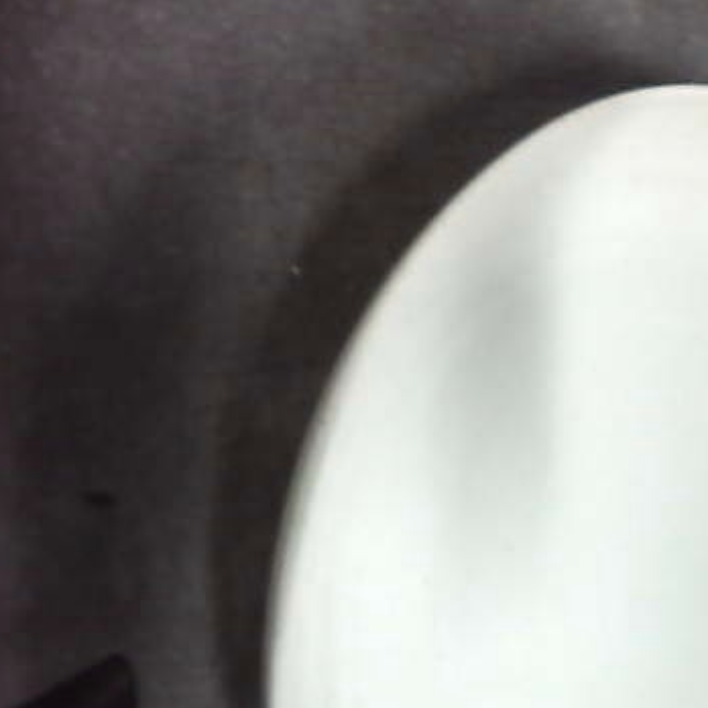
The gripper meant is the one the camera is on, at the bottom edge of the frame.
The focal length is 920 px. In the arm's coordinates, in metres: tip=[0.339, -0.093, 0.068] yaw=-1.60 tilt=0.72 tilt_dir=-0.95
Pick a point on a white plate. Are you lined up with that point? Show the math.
White plate: at (650, 444)
Going straight down, the gripper lands at: (336, 636)
Offset right in the picture ≈ 0.078 m
Offset up in the picture ≈ 0.036 m
Picture right, in the arm's axes = (cos(yaw), sin(yaw)) = (cos(-1.60), sin(-1.60)) = (-0.029, -1.000)
Picture up, in the arm's axes = (-sin(yaw), cos(yaw)) = (1.000, -0.029)
Move = offset right × picture right + offset up × picture up = 0.078 × (-0.029, -1.000) + 0.036 × (1.000, -0.029) = (0.034, -0.079) m
Goal = tip + move = (0.339, -0.093) + (0.034, -0.079) = (0.373, -0.172) m
Distance to move = √(0.034² + (-0.079)²) = 0.086 m
Lined up (within 0.02 m)? 0.086 ≥ 0.02, so no
